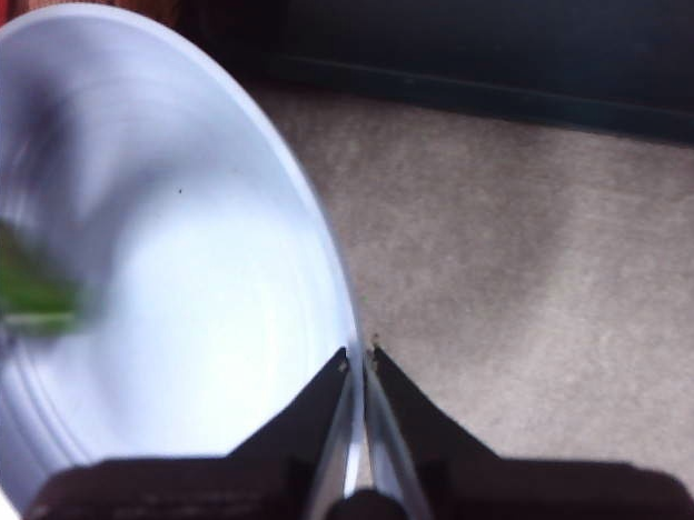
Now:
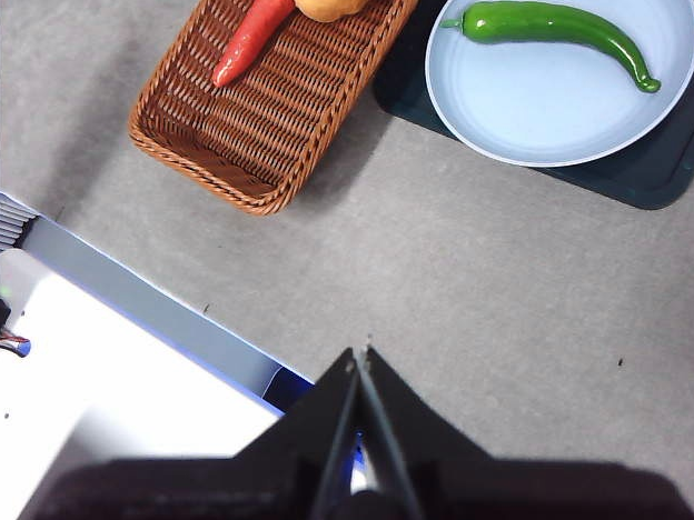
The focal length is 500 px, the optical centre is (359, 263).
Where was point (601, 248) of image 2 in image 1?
[651, 251]
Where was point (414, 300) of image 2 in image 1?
hidden
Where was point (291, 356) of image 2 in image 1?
hidden
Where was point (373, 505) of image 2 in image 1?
on the gripper
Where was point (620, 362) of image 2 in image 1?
out of view
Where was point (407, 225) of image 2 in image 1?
hidden
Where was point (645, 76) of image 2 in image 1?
out of view
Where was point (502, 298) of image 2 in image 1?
[486, 371]
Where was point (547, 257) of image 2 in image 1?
[550, 285]
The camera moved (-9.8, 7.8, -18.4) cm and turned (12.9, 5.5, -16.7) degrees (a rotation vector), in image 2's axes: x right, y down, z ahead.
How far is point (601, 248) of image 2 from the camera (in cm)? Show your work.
In image 1: (651, 251)
Lens distortion: small
Corrected for the turn = (651, 251) rotated by (-12.9, -5.5, 16.7) degrees = (575, 439)
Disparity in y = 439 - 248 = 191 px
Pixels from centre = 439 - 263 = 176 px
Depth = (focal length × move down - pixels from centre × move ahead) / disparity = (500 × 7.8 - 176 × (-18.4)) / 191 = (3900 - (-3238.4)) / 191 = 7138.4 / 191 = 37.4 cm
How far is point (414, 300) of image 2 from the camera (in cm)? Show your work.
In image 1: hidden, so can't triangulate
Depth ≈ 40.9 cm
